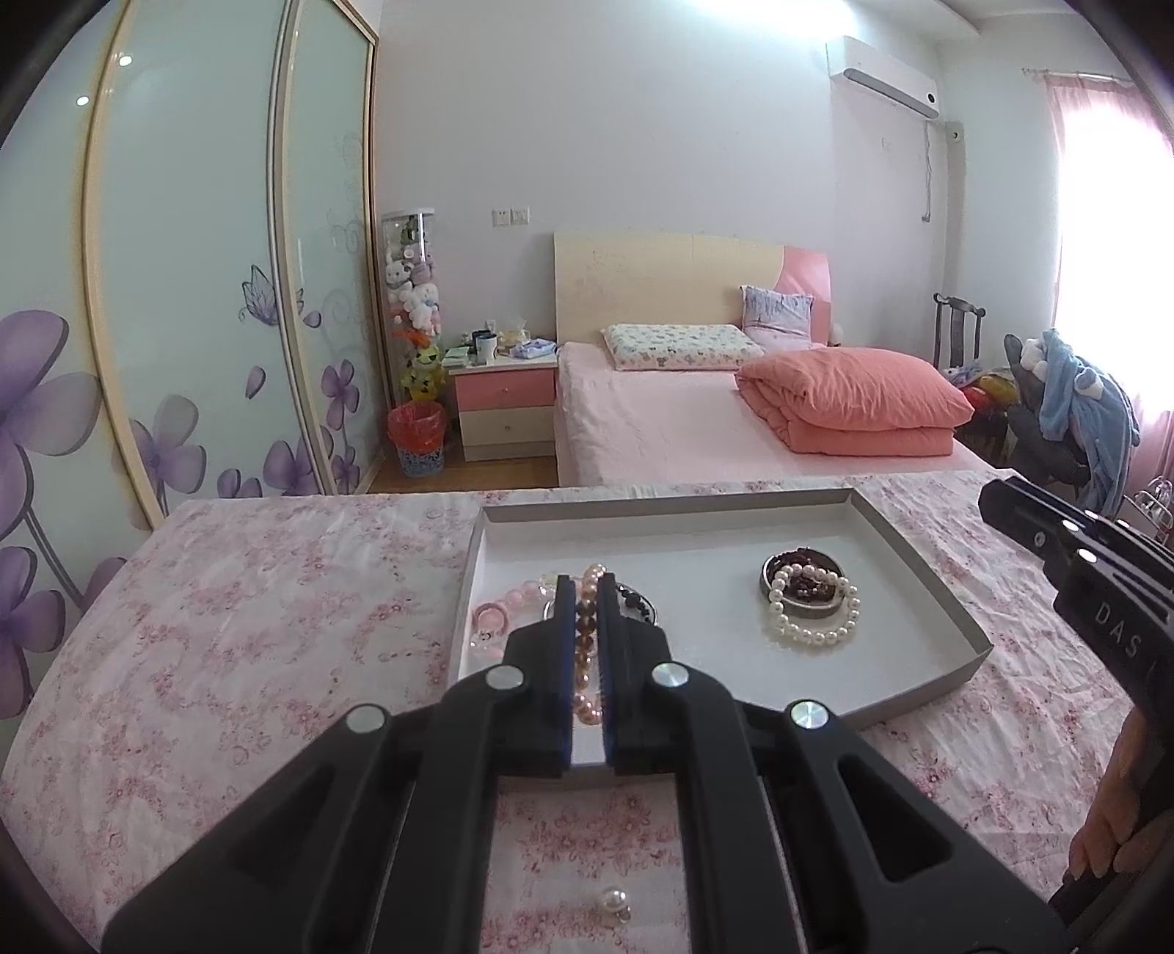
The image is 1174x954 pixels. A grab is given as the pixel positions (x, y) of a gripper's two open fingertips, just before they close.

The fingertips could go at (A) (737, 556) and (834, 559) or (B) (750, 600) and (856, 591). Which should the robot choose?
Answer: B

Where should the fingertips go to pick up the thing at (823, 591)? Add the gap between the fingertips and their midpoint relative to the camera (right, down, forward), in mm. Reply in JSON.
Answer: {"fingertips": [[752, 575], [863, 617]], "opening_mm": 90, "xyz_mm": [158, 83, 283]}

